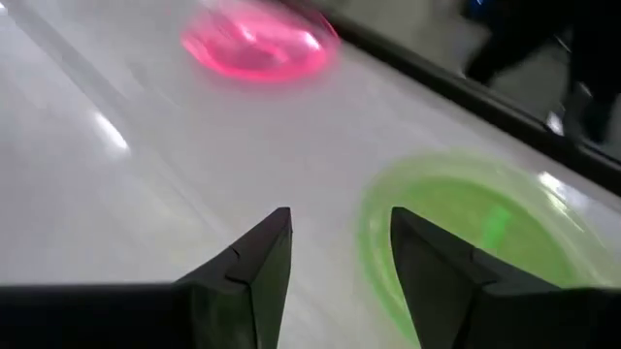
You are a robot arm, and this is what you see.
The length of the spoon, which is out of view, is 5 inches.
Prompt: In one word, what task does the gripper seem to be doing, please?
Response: Grasping

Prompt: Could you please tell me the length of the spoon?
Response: The spoon is 5 inches long.

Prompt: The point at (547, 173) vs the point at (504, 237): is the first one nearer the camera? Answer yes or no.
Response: no

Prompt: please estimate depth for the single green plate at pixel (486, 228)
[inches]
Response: about 9 inches

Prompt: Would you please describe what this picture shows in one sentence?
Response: A slightly blurry view shows a dark two-fingered gripper over a pale, shiny surface with a translucent green plate near it and a pink one farther away.

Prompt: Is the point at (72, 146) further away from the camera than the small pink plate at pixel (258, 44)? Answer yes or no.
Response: no

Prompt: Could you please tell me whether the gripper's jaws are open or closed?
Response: The gripper's jaws are open, with a gap between them.

